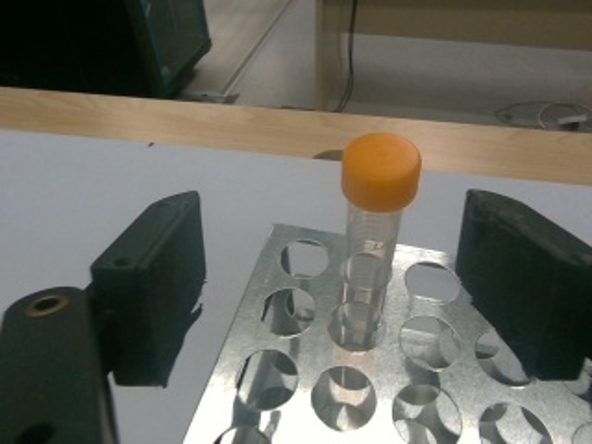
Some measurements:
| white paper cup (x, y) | not in this picture |
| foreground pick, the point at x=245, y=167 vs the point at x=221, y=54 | the point at x=245, y=167 |
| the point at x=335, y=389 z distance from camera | 4.6in |
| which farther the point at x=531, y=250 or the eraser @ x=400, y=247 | not visible |
